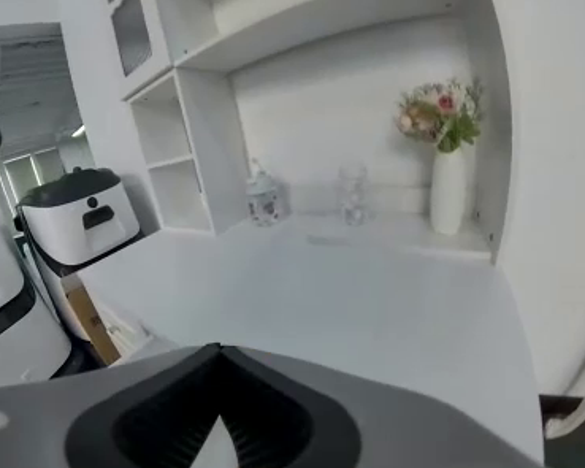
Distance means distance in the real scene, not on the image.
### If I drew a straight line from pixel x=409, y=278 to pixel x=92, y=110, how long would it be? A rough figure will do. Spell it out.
Seventy inches.

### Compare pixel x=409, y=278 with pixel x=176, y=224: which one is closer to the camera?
Pixel x=409, y=278.

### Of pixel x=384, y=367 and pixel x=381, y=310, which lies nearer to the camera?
Pixel x=384, y=367.

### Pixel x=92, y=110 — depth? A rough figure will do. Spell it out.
Forty-one inches.

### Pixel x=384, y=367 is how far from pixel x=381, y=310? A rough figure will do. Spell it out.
Four inches.

